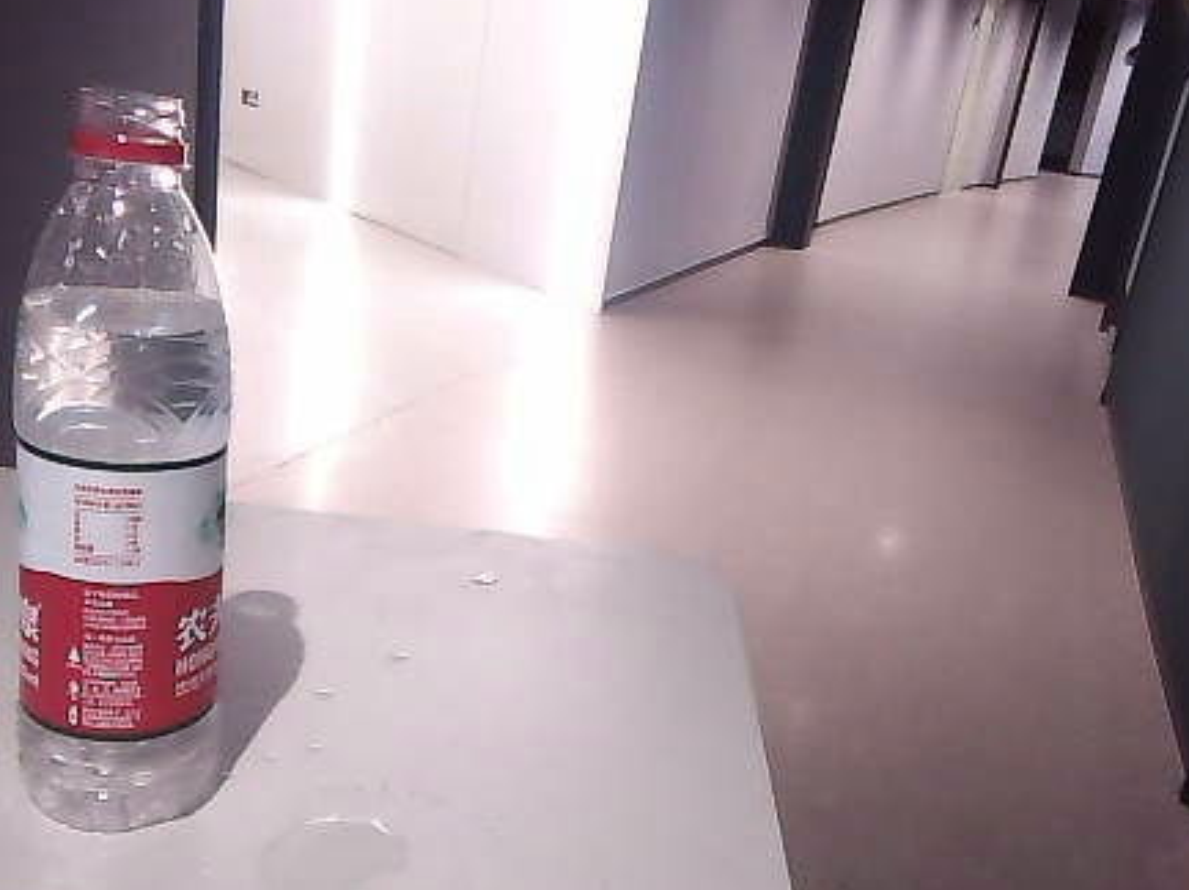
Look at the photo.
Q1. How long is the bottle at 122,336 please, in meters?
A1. 0.23 meters

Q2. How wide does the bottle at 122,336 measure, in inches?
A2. 2 inches

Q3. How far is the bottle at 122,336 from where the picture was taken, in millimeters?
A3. 350 millimeters

